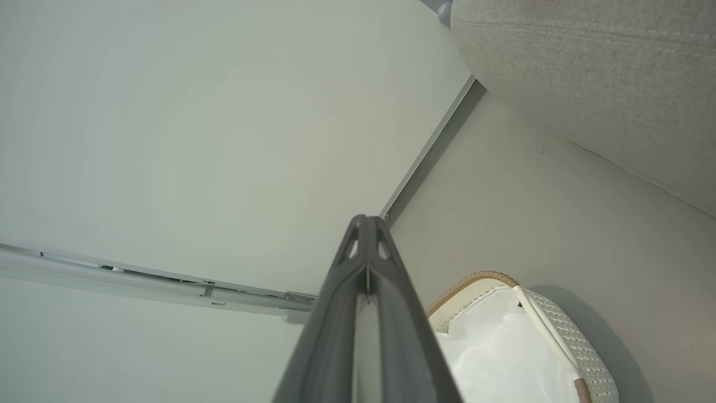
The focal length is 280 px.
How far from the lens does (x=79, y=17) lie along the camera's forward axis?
47.9 centimetres

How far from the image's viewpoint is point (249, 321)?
81.3cm

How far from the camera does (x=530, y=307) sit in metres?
0.32

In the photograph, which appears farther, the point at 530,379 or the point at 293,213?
the point at 293,213

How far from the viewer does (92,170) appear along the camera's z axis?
24.85 inches

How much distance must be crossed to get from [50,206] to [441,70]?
1.03 meters

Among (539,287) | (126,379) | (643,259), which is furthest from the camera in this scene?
(126,379)

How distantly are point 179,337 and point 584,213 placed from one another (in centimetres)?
92.4

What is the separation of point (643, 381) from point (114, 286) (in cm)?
108.6

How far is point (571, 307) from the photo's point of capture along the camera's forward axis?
0.41 meters

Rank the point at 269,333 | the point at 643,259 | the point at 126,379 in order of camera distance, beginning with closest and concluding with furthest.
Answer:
1. the point at 643,259
2. the point at 126,379
3. the point at 269,333

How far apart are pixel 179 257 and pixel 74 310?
0.26m

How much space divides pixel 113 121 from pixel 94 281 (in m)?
0.43

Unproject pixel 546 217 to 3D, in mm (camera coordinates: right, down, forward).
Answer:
(344, 31, 492)

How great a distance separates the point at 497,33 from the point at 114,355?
3.030ft

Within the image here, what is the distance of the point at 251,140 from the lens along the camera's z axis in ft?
2.22

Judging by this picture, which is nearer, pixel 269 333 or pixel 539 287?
pixel 539 287

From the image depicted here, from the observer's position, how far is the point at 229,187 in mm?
732

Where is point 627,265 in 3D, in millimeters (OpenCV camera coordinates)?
(381, 91, 372)

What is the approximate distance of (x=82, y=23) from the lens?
1.592 ft

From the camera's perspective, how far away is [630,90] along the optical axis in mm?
175

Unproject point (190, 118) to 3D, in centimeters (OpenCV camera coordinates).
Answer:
(-38.1, -18.8, 62.1)

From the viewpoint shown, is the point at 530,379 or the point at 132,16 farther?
the point at 132,16
